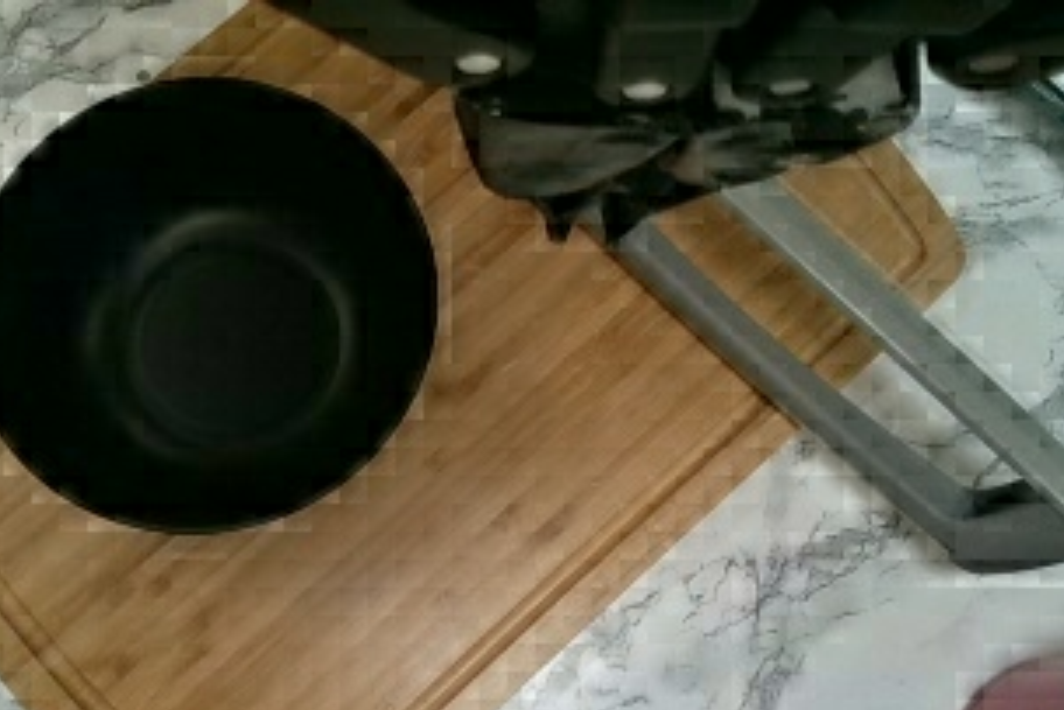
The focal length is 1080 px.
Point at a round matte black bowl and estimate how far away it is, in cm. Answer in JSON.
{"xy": [204, 278], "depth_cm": 45.0}
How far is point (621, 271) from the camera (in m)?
0.448
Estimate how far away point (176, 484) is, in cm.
41.7
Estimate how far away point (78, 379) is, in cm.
42.9
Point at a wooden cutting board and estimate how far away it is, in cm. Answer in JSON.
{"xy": [253, 673], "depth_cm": 42.3}
